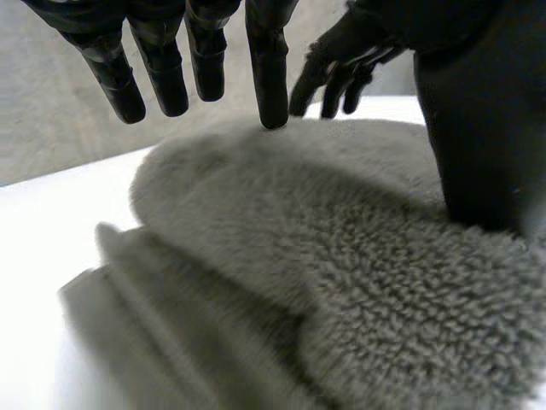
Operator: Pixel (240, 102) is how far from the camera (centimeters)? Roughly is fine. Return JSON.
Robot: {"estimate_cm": 74}
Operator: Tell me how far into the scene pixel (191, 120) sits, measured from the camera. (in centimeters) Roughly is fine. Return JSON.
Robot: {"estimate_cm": 68}
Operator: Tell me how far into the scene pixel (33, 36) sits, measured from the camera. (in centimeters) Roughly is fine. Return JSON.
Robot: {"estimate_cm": 49}
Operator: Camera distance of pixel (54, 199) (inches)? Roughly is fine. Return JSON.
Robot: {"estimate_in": 17}
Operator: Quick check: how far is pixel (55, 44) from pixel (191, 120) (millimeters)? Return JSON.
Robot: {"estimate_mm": 249}
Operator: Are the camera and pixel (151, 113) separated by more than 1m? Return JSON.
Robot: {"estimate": false}
